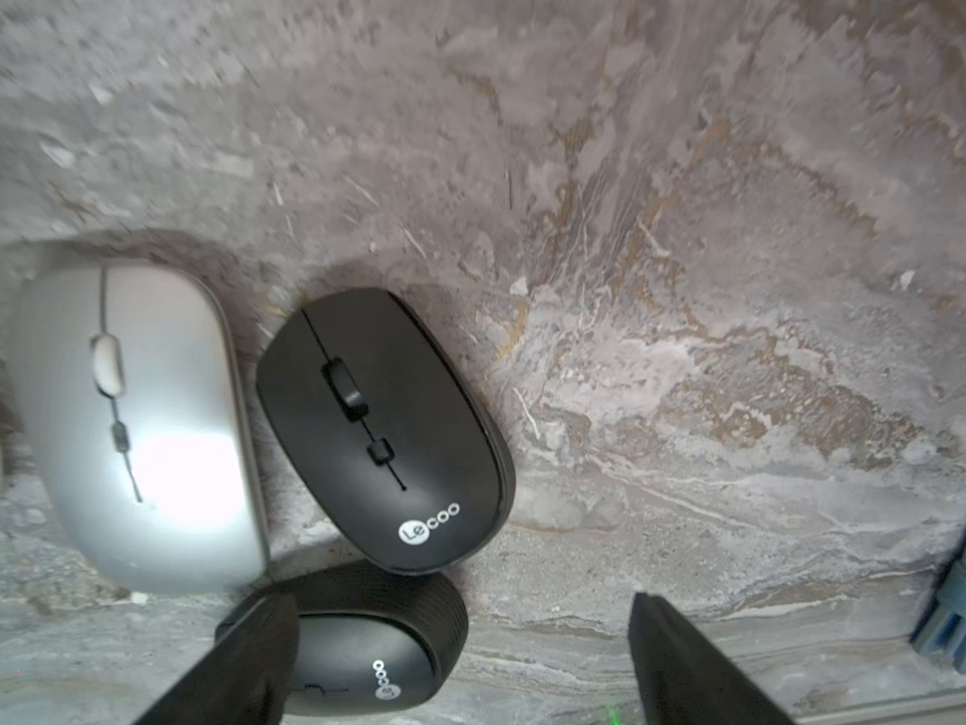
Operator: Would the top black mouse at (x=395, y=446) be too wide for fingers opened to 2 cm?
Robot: Yes.
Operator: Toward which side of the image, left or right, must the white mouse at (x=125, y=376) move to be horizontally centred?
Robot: Right.
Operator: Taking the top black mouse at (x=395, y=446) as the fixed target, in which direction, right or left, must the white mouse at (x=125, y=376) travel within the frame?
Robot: Right.
